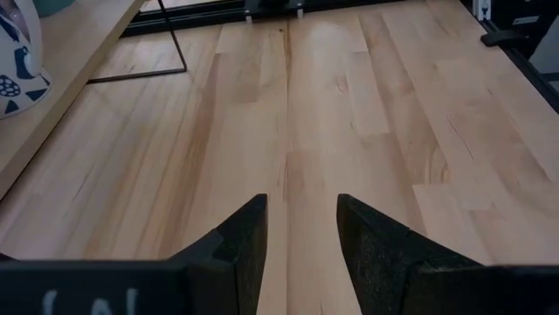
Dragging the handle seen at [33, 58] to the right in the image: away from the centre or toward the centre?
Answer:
Toward the centre.
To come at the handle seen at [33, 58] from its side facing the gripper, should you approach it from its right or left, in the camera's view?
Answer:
Right.
